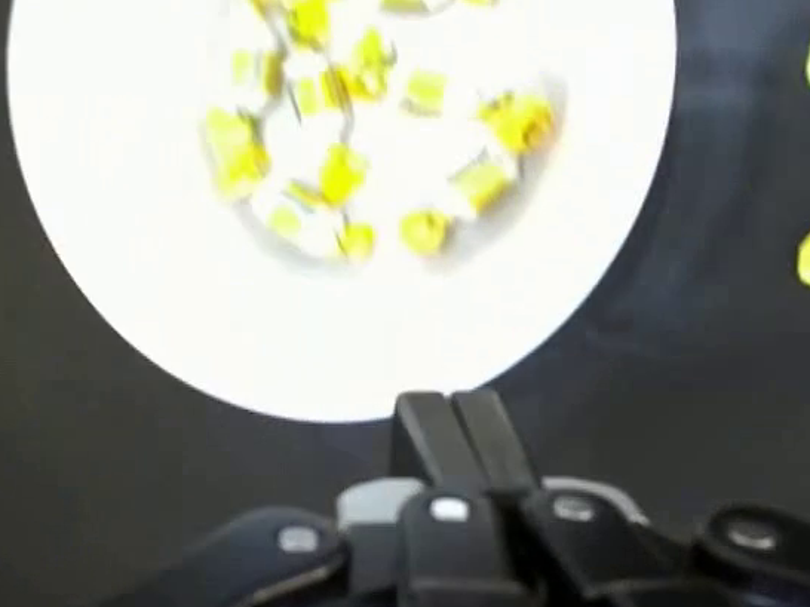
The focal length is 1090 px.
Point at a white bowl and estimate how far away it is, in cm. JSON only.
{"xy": [284, 333], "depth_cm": 30.8}
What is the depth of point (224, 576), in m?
0.113
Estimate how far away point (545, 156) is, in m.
0.302
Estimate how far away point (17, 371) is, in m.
0.389
